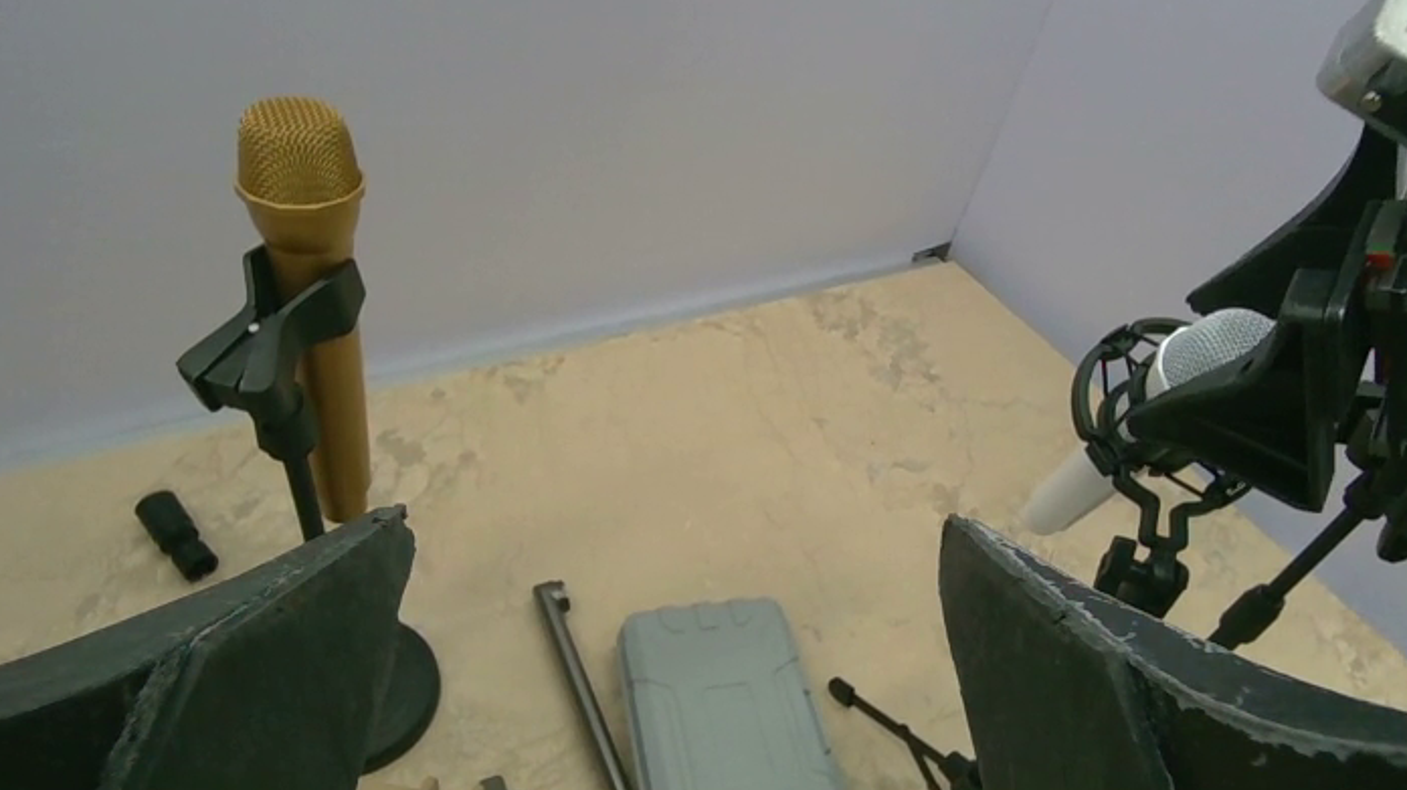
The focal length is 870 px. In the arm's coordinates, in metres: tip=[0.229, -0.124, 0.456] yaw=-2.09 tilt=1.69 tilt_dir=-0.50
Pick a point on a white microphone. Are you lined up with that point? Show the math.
White microphone: at (1205, 344)
Going straight down, the gripper lands: below the picture
Offset right in the picture: about 0.222 m
Offset up in the picture: about 0.186 m
Picture right, in the arm's axes = (cos(yaw), sin(yaw)) = (cos(-2.09), sin(-2.09)) = (-0.496, -0.868)
Picture up, in the arm's axes = (-sin(yaw), cos(yaw)) = (0.868, -0.496)
Move = offset right * picture right + offset up * picture up = 0.222 * (-0.496, -0.868) + 0.186 * (0.868, -0.496) = (0.051, -0.285) m
Target = tip + move = (0.229, -0.124) + (0.051, -0.285) = (0.280, -0.409) m
Length of the move = sqrt(0.051^2 + (-0.285)^2) = 0.290 m
Lined up (within 0.02 m)? 0.290 >= 0.02, so no
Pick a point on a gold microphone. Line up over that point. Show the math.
Gold microphone: at (302, 180)
Going straight down, the gripper lands: below the picture
Offset right in the picture: about -0.149 m
Offset up in the picture: about 0.216 m
Picture right, in the arm's axes = (cos(yaw), sin(yaw)) = (cos(-2.09), sin(-2.09)) = (-0.496, -0.868)
Picture up, in the arm's axes = (-sin(yaw), cos(yaw)) = (0.868, -0.496)
Move = offset right * picture right + offset up * picture up = -0.149 * (-0.496, -0.868) + 0.216 * (0.868, -0.496) = (0.261, 0.022) m
Target = tip + move = (0.229, -0.124) + (0.261, 0.022) = (0.490, -0.102) m
Length of the move = sqrt(0.261^2 + 0.022^2) = 0.262 m
Lined up to begin with (within 0.02 m)? 0.262 >= 0.02, so no
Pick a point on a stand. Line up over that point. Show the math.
Stand: at (241, 362)
Going straight down, the gripper lands: below the picture
Offset right in the picture: about -0.167 m
Offset up in the picture: about 0.174 m
Picture right, in the arm's axes = (cos(yaw), sin(yaw)) = (cos(-2.09), sin(-2.09)) = (-0.496, -0.868)
Picture up, in the arm's axes = (-sin(yaw), cos(yaw)) = (0.868, -0.496)
Move = offset right * picture right + offset up * picture up = -0.167 * (-0.496, -0.868) + 0.174 * (0.868, -0.496) = (0.234, 0.059) m
Target = tip + move = (0.229, -0.124) + (0.234, 0.059) = (0.463, -0.065) m
Length of the move = sqrt(0.234^2 + 0.059^2) = 0.241 m
Lined up to begin with (within 0.02 m)? 0.241 >= 0.02, so no
